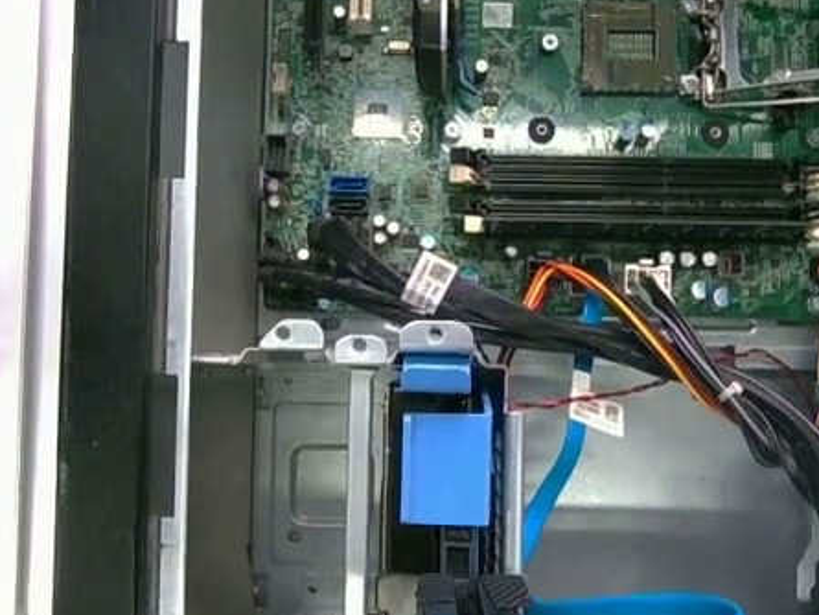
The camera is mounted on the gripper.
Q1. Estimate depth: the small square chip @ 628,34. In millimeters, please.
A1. 316 mm.

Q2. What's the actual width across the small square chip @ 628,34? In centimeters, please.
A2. 4.1 cm.

